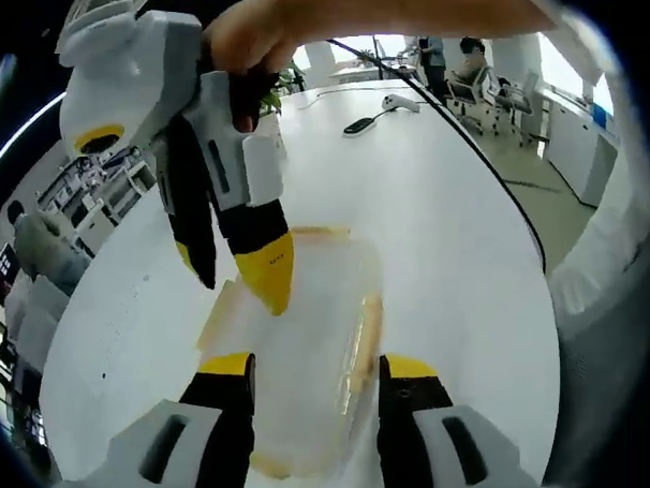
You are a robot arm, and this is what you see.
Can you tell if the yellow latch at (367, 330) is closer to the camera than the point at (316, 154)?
yes

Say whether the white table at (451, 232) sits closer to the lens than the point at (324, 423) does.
no

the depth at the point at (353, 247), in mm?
263 mm

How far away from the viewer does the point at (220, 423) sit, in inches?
1.9 in

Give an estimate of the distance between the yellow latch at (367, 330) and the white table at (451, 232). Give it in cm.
15.4 cm

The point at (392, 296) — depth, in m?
0.208 m

